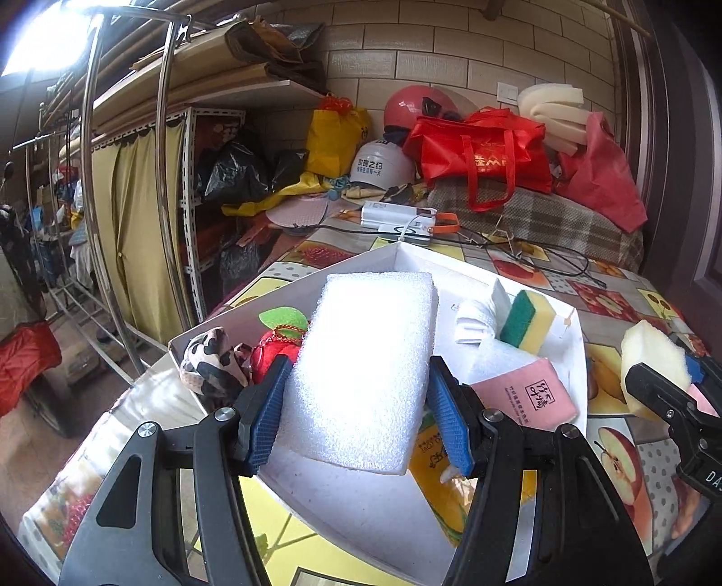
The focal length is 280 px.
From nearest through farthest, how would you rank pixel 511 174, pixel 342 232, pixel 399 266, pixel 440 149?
pixel 399 266
pixel 342 232
pixel 511 174
pixel 440 149

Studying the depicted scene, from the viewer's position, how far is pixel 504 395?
142 mm

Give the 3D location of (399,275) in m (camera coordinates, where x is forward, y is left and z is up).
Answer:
(0.130, -0.020, 0.009)

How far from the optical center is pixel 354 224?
533 millimetres

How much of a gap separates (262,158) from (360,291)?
889 mm

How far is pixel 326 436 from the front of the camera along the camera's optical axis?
3.41 inches

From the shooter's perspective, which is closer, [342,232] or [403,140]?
[342,232]

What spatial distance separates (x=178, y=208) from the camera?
2.463 ft

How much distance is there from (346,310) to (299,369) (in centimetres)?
3.3

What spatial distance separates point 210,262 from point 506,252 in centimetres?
94.9

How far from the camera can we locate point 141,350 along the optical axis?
0.998 meters

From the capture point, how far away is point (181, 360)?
161mm

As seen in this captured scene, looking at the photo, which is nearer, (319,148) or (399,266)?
(399,266)

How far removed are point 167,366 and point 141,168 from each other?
1029 millimetres

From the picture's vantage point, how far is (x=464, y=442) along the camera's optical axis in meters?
0.068

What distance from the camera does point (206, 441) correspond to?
0.061 m

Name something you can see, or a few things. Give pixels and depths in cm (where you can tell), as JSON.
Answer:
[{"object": "pink packet", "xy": [528, 399], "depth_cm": 13.7}, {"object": "red plush apple", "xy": [275, 352]}, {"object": "white tray", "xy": [406, 262], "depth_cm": 35.5}, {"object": "cow-print pouch", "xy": [208, 359], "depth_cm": 12.3}, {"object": "metal shelf rack", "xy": [163, 180], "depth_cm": 54.2}, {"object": "white foam block", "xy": [368, 370], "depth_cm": 10.1}]

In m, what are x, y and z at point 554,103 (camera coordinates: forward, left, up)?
(0.502, -0.569, 0.557)
